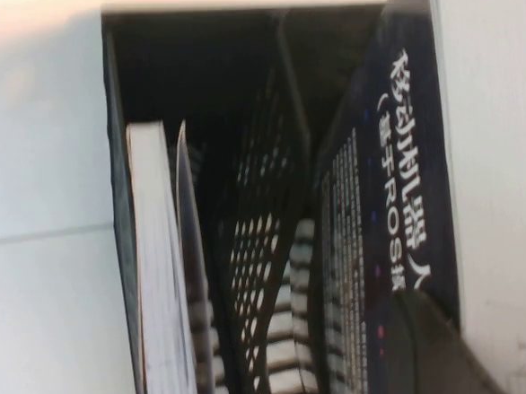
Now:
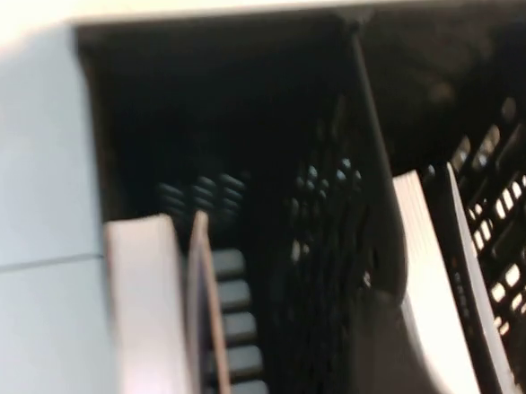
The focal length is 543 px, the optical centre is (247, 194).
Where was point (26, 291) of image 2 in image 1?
[4, 265]
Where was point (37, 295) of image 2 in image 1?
[14, 269]
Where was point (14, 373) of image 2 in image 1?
out of view
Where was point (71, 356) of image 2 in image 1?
[45, 319]
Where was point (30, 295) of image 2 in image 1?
[8, 269]
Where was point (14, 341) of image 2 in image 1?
out of view
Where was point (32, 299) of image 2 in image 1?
[10, 272]
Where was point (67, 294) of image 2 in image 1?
[41, 268]
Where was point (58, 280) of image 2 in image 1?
[33, 256]
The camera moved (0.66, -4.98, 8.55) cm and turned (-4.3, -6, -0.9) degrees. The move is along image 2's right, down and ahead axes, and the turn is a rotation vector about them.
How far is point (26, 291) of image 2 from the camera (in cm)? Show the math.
Same point in image 1: (4, 265)
Lens distortion: small
Without the rotation = (4, 265) rotated by (4.3, 6, 0.9) degrees = (70, 219)
Shift in y = 219 - 291 = -72 px
Pixels from centre = 219 - 194 = 25 px
Depth = (focal length · move down - pixels from centre · move ahead) / shift = (543 · (-4.98) - 25 · 8.55) / (-72) = (-2704.14 - 213.75) / (-72) = -2917.89 / (-72) = 40.5 cm
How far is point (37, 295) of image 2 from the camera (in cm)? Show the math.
Same point in image 1: (14, 269)
Lens distortion: small
Without the rotation = (14, 269) rotated by (4.3, 6, 0.9) degrees = (79, 223)
Shift in y = 223 - 295 = -72 px
Pixels from centre = 223 - 194 = 29 px
Depth = (focal length · move down - pixels from centre · move ahead) / shift = (543 · (-4.98) - 29 · 8.55) / (-72) = (-2704.14 - 247.95) / (-72) = -2952.09 / (-72) = 41.0 cm
